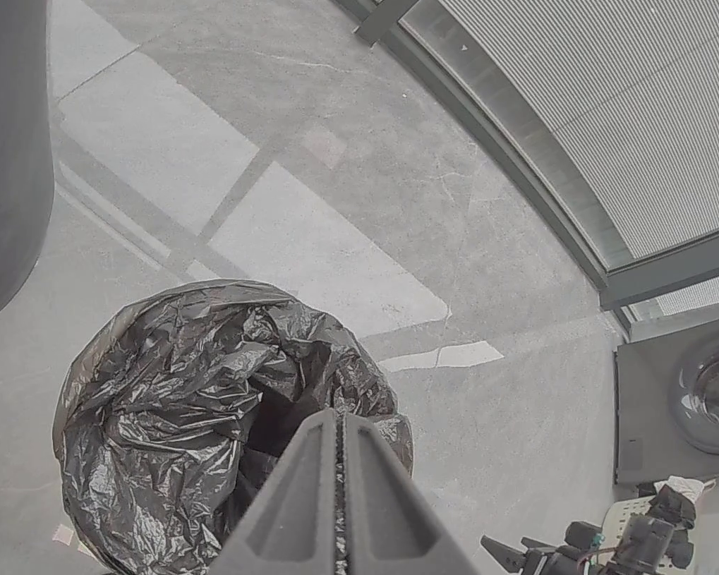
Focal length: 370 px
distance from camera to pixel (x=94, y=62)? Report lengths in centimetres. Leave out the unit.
42.7
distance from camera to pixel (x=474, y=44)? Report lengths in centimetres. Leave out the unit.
92.8
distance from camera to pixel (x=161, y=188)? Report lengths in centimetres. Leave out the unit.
47.4
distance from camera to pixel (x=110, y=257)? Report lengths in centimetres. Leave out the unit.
41.2
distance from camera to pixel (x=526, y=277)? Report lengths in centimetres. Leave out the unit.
107.9
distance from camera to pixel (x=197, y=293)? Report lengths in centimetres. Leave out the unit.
23.9
